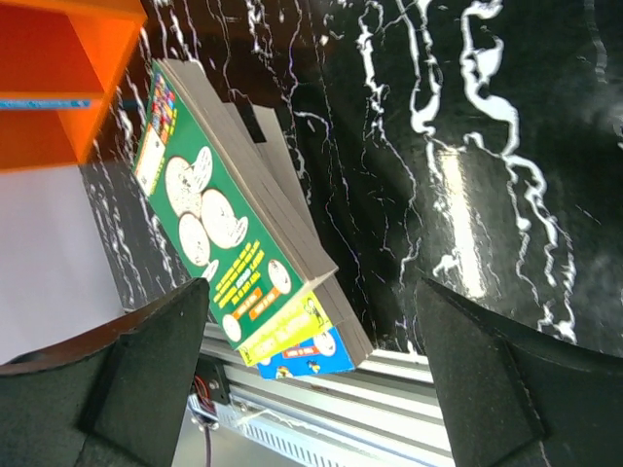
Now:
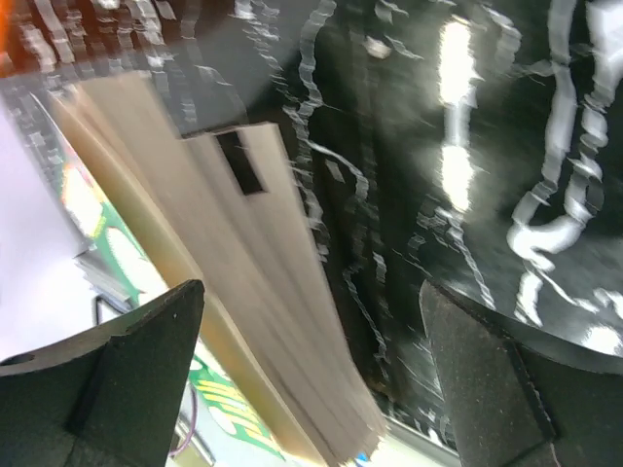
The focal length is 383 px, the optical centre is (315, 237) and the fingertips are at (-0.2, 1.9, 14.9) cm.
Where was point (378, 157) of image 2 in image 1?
[331, 103]
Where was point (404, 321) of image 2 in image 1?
[368, 229]
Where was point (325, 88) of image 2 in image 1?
[300, 73]
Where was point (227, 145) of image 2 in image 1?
[244, 113]
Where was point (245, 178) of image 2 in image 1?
[256, 136]
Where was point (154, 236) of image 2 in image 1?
[206, 140]
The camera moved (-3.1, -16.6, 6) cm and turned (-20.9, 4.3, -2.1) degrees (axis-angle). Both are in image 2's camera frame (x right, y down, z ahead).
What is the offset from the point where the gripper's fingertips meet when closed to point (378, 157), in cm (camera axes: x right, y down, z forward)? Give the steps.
Match in image 1: (331, 103)
Lens distortion: small
Without the rotation = (331, 103) rotated by (20.9, -4.3, 2.1) degrees = (311, -86)
Disparity in y = -86 - 157 = -243 px
Pixels from centre = -86 - 237 = -323 px
Depth = (focal length · move down - pixels from centre · move ahead) / disparity = (383 · (-16.6) - (-323) · 6) / (-243) = (-6357.8 - (-1938)) / (-243) = -4419.8 / (-243) = 18.2 cm
Right of the camera = (x - centre x) · depth / focal length = (378 - 315) · 18.2 / 383 = 3.0 cm
Down from the camera = (y - centre y) · depth / focal length = (157 - 237) · 18.2 / 383 = -3.8 cm
From the fingertips = (right, down, depth) - fingertips = (3.0, -3.8, 18.2) - (-0.2, 1.9, 14.9) = (3.2, -5.7, 3.3) cm
Between the fingers? no
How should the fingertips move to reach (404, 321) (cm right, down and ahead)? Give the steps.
Match in image 1: (368, 229)
Lens distortion: small
Without the rotation = (368, 229) rotated by (20.9, -4.3, 2.1) degrees = (345, 84)
Disparity in y = 84 - 321 = -237 px
Pixels from centre = 84 - 237 = -153 px
Depth = (focal length · move down - pixels from centre · move ahead) / disparity = (383 · (-16.6) - (-153) · 6) / (-237) = (-6357.8 - (-918)) / (-237) = -5439.8 / (-237) = 23.0 cm
Right of the camera = (x - centre x) · depth / focal length = (404 - 315) · 23.0 / 383 = 5.3 cm
Down from the camera = (y - centre y) · depth / focal length = (321 - 237) · 23.0 / 383 = 5.0 cm
From the fingertips = (right, down, depth) - fingertips = (5.3, 5.0, 23.0) - (-0.2, 1.9, 14.9) = (5.5, 3.1, 8.1) cm
Between the fingers? no
